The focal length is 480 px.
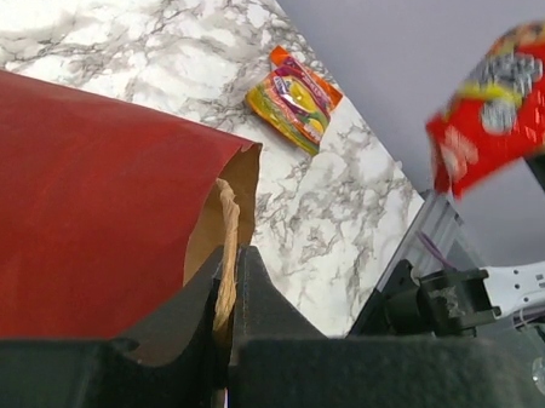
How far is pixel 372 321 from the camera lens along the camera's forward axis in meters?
0.67

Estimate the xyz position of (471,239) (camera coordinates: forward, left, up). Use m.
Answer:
(0.906, -0.375, -0.066)

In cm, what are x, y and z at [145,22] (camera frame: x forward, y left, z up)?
(60.9, 16.6, 23.7)

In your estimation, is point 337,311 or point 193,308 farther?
point 337,311

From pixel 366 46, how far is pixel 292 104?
238 mm

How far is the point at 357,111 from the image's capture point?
84.3 centimetres

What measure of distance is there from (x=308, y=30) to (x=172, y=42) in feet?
1.04

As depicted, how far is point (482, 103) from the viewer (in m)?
0.27

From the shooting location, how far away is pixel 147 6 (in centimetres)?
62.0

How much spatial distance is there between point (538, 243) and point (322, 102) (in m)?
0.47

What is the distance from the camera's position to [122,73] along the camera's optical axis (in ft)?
1.83

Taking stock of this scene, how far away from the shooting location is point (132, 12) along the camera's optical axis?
602mm

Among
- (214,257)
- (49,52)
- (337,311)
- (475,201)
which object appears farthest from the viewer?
(475,201)

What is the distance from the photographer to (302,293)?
0.61 meters

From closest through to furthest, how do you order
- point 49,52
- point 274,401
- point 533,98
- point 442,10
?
point 274,401 → point 533,98 → point 49,52 → point 442,10

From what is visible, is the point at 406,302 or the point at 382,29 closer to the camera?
the point at 406,302

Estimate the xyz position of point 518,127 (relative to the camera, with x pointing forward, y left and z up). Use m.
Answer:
(0.260, -0.133, 0.041)

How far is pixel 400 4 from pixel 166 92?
0.41m

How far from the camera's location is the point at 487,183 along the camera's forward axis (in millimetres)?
840

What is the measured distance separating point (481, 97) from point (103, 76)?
423 millimetres

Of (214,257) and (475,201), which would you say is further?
(475,201)

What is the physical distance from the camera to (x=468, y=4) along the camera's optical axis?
0.70m

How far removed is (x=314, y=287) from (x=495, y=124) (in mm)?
400
